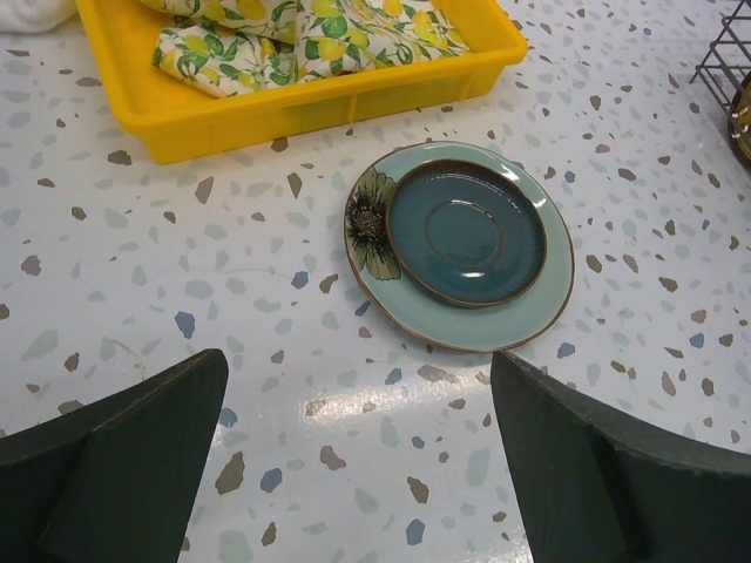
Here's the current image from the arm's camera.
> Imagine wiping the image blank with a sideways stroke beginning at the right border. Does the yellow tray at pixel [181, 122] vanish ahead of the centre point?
No.
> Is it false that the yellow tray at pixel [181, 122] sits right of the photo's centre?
Yes.
